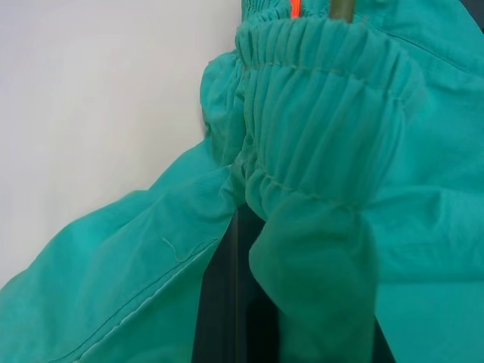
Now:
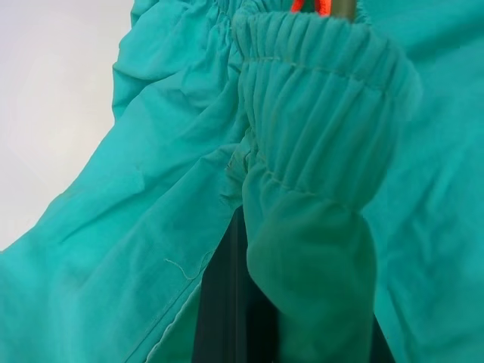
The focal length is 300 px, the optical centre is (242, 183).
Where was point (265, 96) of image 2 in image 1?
moved
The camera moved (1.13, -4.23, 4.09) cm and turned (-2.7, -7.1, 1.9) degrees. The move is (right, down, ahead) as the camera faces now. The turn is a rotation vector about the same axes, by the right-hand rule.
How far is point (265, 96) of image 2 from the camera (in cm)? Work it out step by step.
In image 1: it moved, so can't triangulate
Depth by eye ≈ 6.5 cm
